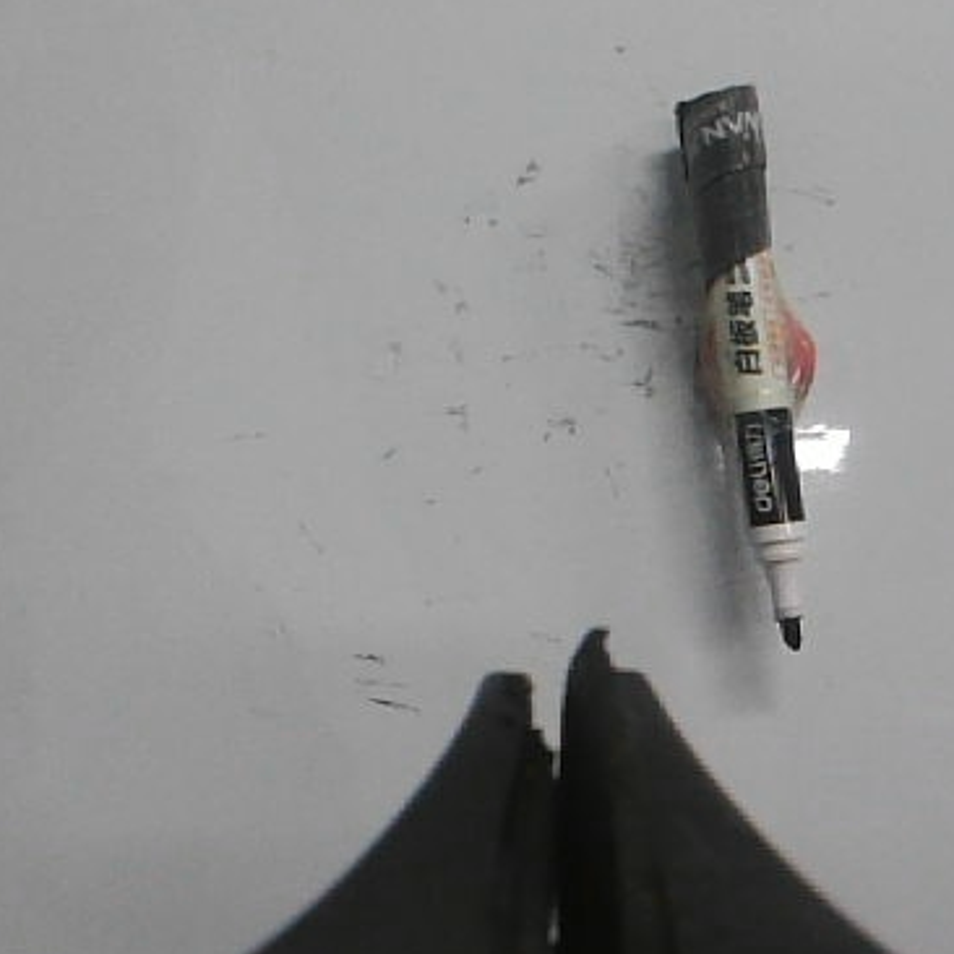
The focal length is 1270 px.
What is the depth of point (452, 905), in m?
0.08
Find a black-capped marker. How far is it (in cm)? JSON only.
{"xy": [751, 347], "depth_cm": 30.8}
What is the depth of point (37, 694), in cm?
34.4
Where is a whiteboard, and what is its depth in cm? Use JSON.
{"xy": [76, 295], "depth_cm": 34.7}
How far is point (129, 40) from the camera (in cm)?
34.9
